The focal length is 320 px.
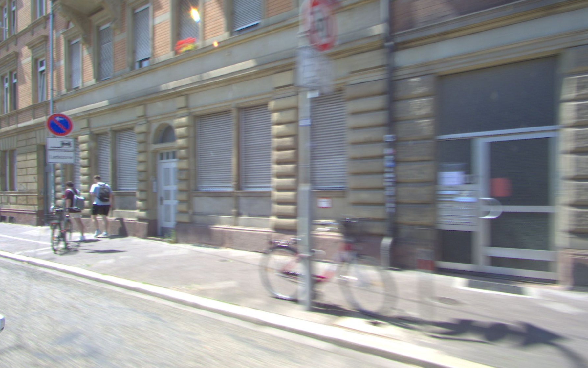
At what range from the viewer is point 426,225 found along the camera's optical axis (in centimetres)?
560

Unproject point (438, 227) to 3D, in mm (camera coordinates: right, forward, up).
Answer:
(2553, 5715, -736)

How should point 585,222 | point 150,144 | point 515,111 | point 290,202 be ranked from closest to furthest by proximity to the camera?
point 585,222 < point 515,111 < point 290,202 < point 150,144

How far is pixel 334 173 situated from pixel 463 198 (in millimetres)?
2463

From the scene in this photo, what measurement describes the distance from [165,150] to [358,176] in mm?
6222

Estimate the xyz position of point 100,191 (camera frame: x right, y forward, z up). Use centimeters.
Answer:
(-608, 1003, -22)

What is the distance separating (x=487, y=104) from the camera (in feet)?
17.6

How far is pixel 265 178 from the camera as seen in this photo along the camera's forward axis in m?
7.74

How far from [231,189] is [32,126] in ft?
37.0

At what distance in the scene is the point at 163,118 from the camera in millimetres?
9359

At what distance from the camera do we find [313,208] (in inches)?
153

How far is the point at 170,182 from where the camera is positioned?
966 centimetres

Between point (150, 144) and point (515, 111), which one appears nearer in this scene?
point (515, 111)

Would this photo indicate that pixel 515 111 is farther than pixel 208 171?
No

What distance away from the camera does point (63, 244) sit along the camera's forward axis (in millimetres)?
8897

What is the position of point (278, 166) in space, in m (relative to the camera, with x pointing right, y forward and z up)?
(-0.35, 7.18, 0.38)

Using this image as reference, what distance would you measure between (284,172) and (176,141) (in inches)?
148

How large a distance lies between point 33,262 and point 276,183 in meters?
5.59

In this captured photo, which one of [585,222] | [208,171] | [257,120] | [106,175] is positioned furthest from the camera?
[106,175]

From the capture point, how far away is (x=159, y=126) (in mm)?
9646

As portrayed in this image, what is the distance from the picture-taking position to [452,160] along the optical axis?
5.61 m

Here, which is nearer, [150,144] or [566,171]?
[566,171]

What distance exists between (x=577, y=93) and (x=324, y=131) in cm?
409
